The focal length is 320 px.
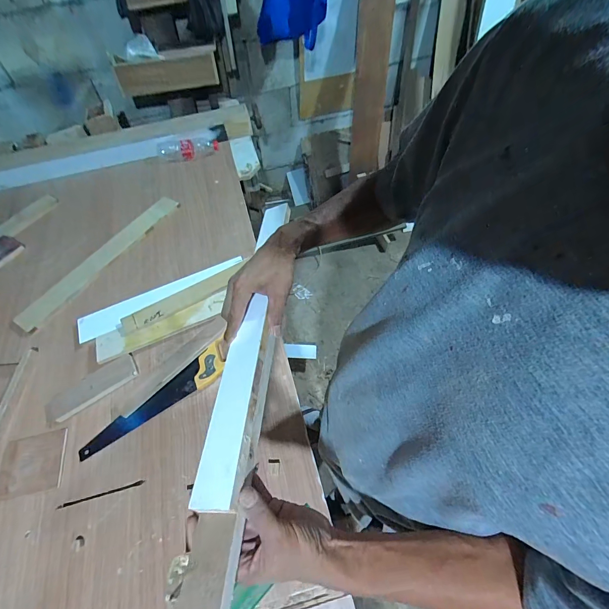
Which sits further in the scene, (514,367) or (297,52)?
(297,52)

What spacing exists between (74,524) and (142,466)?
0.476ft

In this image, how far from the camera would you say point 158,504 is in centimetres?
58.3

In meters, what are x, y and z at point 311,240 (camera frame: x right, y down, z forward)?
(0.009, -0.089, 0.444)

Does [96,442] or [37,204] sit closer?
[96,442]

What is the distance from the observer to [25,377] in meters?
0.725

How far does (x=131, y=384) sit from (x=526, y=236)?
778 mm

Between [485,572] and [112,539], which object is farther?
[112,539]

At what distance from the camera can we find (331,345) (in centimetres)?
157.4

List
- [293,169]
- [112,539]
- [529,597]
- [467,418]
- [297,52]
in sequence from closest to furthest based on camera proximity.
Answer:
[467,418]
[529,597]
[112,539]
[297,52]
[293,169]

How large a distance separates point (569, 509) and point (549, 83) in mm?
236

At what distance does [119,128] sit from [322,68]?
1008 mm

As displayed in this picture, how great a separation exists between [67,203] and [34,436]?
2.709ft

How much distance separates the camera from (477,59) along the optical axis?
0.769 feet

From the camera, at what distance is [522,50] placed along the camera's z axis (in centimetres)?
20.4

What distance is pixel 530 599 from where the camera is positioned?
0.907ft

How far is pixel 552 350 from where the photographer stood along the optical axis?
171 millimetres

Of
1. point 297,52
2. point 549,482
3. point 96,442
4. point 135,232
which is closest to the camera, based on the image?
point 549,482

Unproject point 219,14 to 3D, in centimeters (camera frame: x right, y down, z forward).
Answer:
(-30.9, -104.4, 117.2)

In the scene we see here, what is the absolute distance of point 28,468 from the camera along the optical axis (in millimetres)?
623

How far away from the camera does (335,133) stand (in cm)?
187.3

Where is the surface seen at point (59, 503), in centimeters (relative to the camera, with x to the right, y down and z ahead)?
(-47.8, 38.9, 58.9)

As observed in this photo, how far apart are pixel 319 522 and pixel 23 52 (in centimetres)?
169.6
